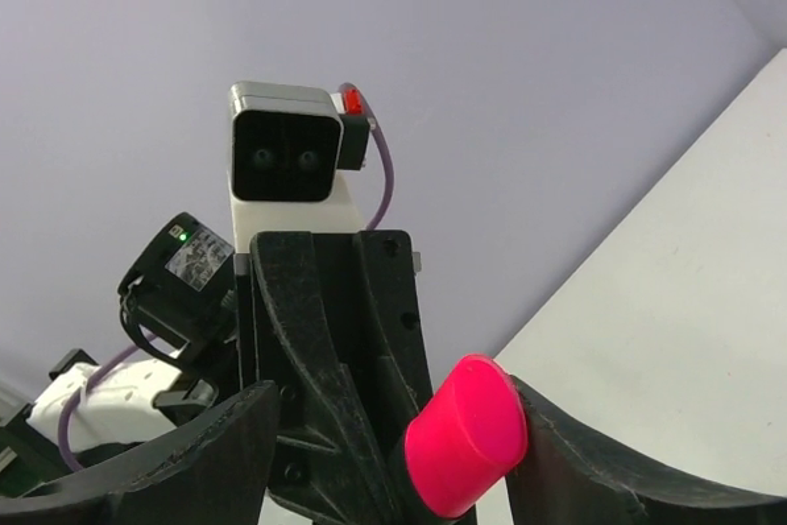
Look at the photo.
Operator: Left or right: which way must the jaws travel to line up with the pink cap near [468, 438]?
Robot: right
